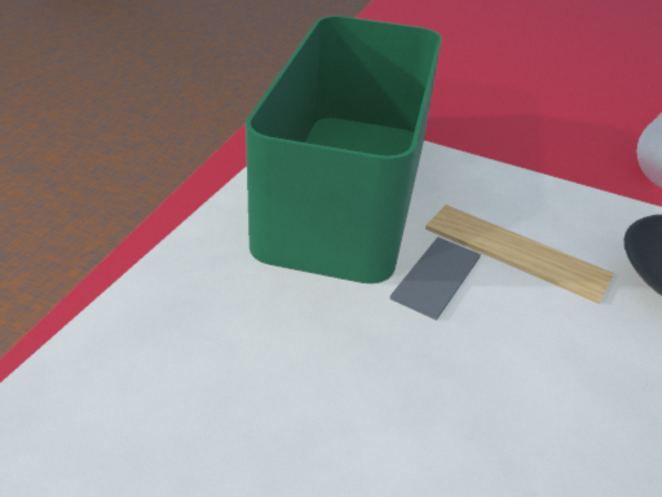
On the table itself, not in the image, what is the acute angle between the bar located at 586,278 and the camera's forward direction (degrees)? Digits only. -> 59
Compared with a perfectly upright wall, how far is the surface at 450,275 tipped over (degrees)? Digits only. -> 90
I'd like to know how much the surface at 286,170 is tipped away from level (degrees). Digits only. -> 90
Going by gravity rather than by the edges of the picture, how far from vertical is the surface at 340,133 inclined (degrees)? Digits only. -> 90
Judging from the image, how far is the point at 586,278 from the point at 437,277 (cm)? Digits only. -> 9.6
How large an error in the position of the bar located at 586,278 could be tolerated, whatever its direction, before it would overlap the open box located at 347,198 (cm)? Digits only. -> 1.4
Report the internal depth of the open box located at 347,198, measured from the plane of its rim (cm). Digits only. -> 8.8
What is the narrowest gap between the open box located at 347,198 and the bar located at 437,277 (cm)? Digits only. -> 0.8
